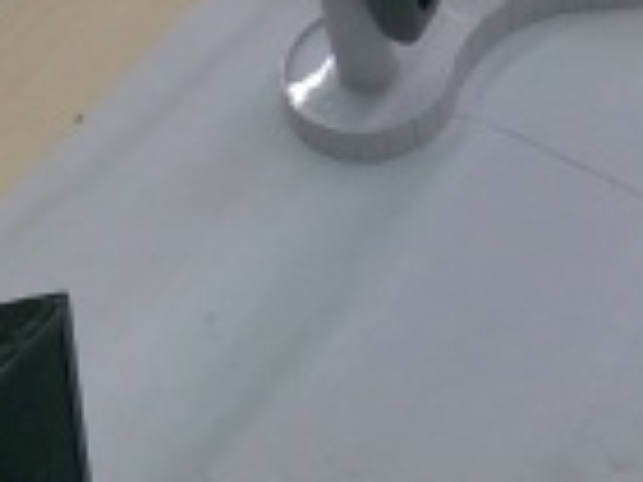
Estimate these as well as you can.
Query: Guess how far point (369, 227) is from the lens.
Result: 31.9 centimetres.
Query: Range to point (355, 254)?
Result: 31.4 centimetres.
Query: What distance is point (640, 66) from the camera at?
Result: 33.8 centimetres.
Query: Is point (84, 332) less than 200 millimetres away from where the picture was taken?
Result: No.
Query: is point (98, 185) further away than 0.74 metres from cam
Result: No.
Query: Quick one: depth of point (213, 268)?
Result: 32.0 centimetres.
